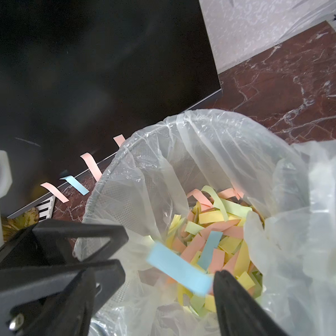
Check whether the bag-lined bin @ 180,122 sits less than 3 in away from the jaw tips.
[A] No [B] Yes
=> A
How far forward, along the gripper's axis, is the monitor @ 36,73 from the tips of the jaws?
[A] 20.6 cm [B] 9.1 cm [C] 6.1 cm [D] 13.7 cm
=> A
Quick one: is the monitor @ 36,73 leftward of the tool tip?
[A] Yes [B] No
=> A
